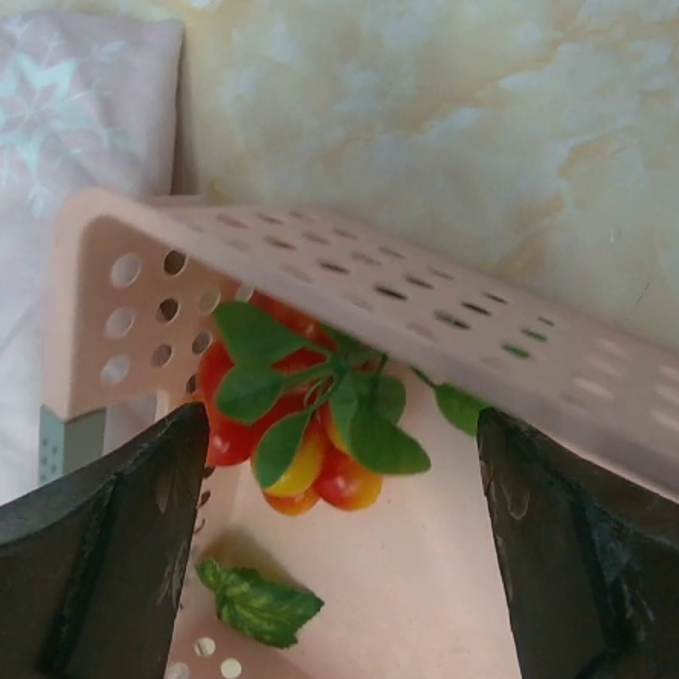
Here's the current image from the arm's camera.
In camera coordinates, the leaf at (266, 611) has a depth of 24.1 centimeters.
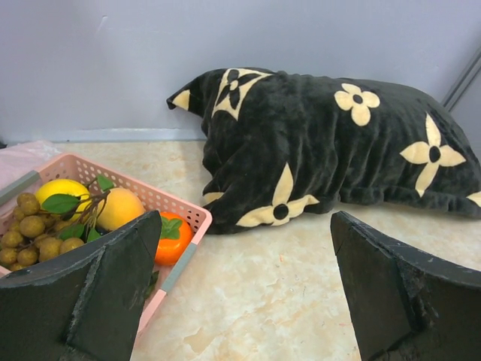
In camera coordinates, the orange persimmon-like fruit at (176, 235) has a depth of 45.0 centimeters.
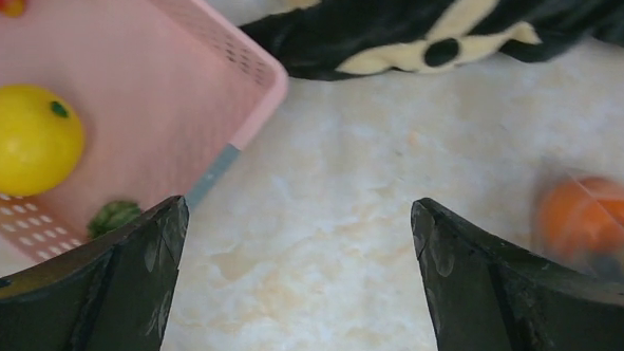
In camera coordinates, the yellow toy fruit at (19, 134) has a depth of 27.6 centimeters.
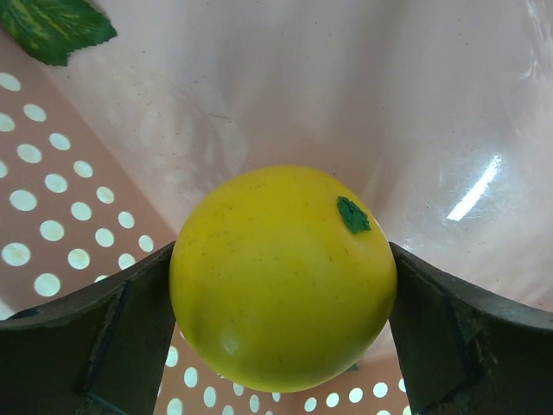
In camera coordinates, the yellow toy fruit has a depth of 9.8 centimeters.
